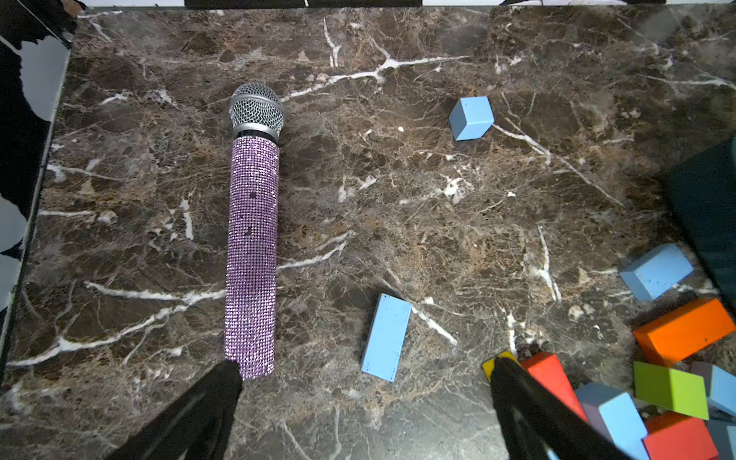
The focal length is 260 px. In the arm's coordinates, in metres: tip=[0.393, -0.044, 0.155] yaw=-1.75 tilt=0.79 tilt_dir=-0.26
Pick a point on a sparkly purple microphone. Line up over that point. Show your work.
Sparkly purple microphone: at (251, 255)
Where the gripper would land: (349, 337)
Offset right in the picture ~ -0.077 m
Offset up in the picture ~ 0.059 m
Picture right, in the arm's axes = (cos(yaw), sin(yaw)) = (cos(-1.75), sin(-1.75)) = (-0.178, -0.984)
Picture up, in the arm's axes = (-sin(yaw), cos(yaw)) = (0.984, -0.178)
Move = offset right * picture right + offset up * picture up = -0.077 * (-0.178, -0.984) + 0.059 * (0.984, -0.178) = (0.072, 0.065) m
Target = tip + move = (0.393, -0.044) + (0.072, 0.065) = (0.465, 0.021) m
Distance to move = sqrt(0.072**2 + 0.065**2) = 0.097 m
Lined up already (within 0.02 m)? 0.097 >= 0.02, so no
